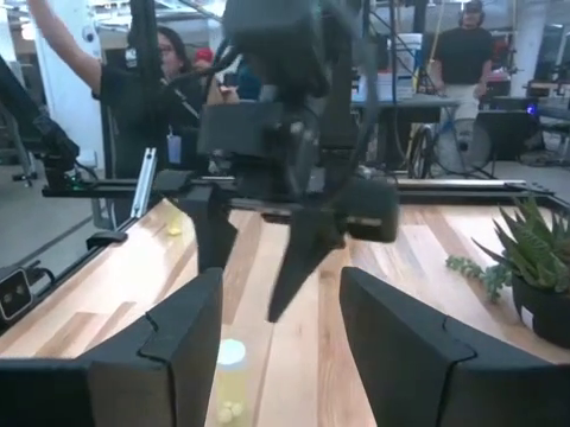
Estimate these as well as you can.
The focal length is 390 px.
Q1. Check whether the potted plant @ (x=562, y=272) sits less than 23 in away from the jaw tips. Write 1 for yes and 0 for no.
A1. 1

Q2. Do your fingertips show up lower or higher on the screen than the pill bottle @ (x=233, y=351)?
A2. higher

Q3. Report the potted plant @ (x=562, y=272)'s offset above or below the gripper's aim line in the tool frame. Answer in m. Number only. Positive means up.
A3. -0.101

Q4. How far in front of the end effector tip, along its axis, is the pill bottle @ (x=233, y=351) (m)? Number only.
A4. 0.136

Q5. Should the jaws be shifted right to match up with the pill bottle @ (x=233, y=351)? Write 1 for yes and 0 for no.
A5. 0

